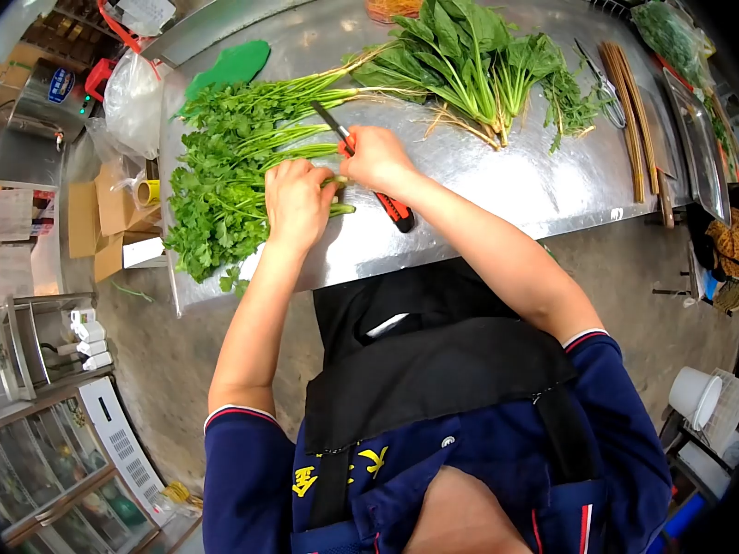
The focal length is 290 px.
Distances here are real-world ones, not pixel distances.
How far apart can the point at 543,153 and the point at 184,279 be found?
0.66 meters

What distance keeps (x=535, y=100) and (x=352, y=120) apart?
1.060ft

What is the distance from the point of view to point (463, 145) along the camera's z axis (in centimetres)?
37.6

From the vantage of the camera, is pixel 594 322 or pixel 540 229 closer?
pixel 594 322

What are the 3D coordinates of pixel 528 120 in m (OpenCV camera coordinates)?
(0.268, -0.256, 0.362)

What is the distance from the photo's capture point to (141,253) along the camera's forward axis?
939mm

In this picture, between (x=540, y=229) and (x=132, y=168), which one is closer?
(x=540, y=229)

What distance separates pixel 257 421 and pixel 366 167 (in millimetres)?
295

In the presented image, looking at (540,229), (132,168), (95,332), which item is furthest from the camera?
(95,332)

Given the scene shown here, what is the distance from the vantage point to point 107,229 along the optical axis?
0.91m

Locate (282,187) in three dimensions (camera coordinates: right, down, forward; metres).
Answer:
(-0.102, -0.108, 0.317)

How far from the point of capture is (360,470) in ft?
0.56

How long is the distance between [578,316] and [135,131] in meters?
0.92

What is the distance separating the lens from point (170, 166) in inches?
17.34

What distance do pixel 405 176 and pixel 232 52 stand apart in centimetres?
47.2

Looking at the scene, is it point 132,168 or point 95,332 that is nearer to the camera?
point 132,168

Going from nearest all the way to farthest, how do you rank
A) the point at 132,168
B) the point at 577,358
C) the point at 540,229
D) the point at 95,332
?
the point at 577,358
the point at 540,229
the point at 132,168
the point at 95,332

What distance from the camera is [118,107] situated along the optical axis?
1.280 feet

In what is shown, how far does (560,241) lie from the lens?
3.343 feet

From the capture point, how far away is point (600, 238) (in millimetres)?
989

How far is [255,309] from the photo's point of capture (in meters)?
0.30

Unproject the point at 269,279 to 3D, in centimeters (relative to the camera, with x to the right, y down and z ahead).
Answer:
(-11.4, 0.3, 31.2)

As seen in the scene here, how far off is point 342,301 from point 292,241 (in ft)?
0.65
